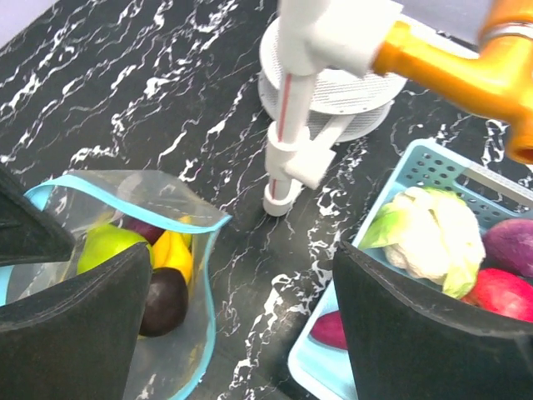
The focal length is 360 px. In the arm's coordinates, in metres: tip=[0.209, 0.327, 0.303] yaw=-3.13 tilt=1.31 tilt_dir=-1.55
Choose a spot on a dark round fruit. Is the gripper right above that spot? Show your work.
Dark round fruit: pixel (167, 295)
Where the gripper would land: (248, 327)
Offset right in the picture ~ -0.071 m
Offset up in the picture ~ 0.016 m
Picture right, in the arm's axes = (cos(yaw), sin(yaw)) = (cos(-3.13), sin(-3.13)) = (-1.000, -0.012)
Picture up, in the arm's axes = (-sin(yaw), cos(yaw)) = (0.012, -1.000)
Move = offset right * picture right + offset up * picture up = -0.071 * (-1.000, -0.012) + 0.016 * (0.012, -1.000) = (0.071, -0.015) m
New position = tip + move = (0.209, 0.327) + (0.071, -0.015) = (0.280, 0.312) m
Distance to move = sqrt(0.071**2 + (-0.015)**2) = 0.073 m
Lined up (within 0.02 m)? 0.073 >= 0.02, so no
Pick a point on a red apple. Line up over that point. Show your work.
Red apple: pixel (503, 295)
Where the gripper would land: (248, 327)
Offset right in the picture ~ 0.250 m
Offset up in the picture ~ 0.019 m
Picture right, in the arm's axes = (cos(yaw), sin(yaw)) = (cos(-3.13), sin(-3.13)) = (-1.000, -0.012)
Picture up, in the arm's axes = (-sin(yaw), cos(yaw)) = (0.012, -1.000)
Move = offset right * picture right + offset up * picture up = 0.250 * (-1.000, -0.012) + 0.019 * (0.012, -1.000) = (-0.250, -0.022) m
New position = tip + move = (0.209, 0.327) + (-0.250, -0.022) = (-0.041, 0.305) m
Distance to move = sqrt((-0.250)**2 + (-0.022)**2) = 0.251 m
Already lined up (within 0.02 m)? 0.251 >= 0.02, so no
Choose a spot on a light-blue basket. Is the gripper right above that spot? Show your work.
Light-blue basket: pixel (432, 167)
Where the gripper would land: (248, 327)
Offset right in the picture ~ 0.220 m
Offset up in the picture ~ 0.171 m
Picture right, in the arm's axes = (cos(yaw), sin(yaw)) = (cos(-3.13), sin(-3.13)) = (-1.000, -0.012)
Picture up, in the arm's axes = (-sin(yaw), cos(yaw)) = (0.012, -1.000)
Move = offset right * picture right + offset up * picture up = 0.220 * (-1.000, -0.012) + 0.171 * (0.012, -1.000) = (-0.218, -0.174) m
New position = tip + move = (0.209, 0.327) + (-0.218, -0.174) = (-0.009, 0.153) m
Distance to move = sqrt((-0.218)**2 + (-0.174)**2) = 0.279 m
Lined up (within 0.02 m)? 0.279 >= 0.02, so no
